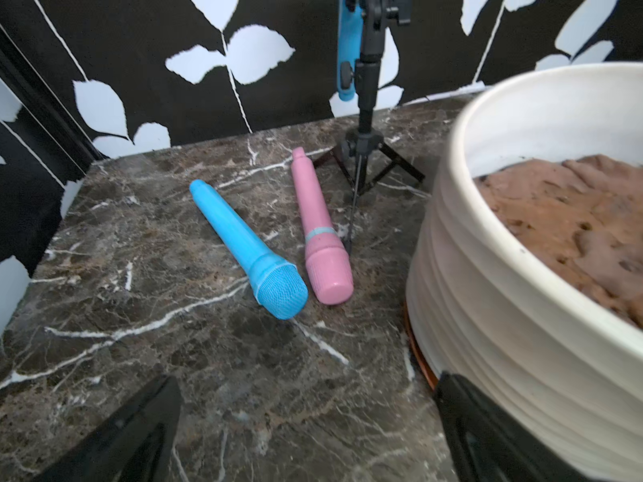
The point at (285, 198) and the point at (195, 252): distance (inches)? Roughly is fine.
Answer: roughly 5 in
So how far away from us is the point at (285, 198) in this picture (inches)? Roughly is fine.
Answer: roughly 15 in
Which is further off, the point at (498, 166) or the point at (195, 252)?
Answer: the point at (195, 252)
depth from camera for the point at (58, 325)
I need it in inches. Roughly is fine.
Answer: roughly 11 in
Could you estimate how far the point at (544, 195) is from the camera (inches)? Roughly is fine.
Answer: roughly 8 in
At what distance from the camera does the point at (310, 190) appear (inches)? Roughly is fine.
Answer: roughly 13 in
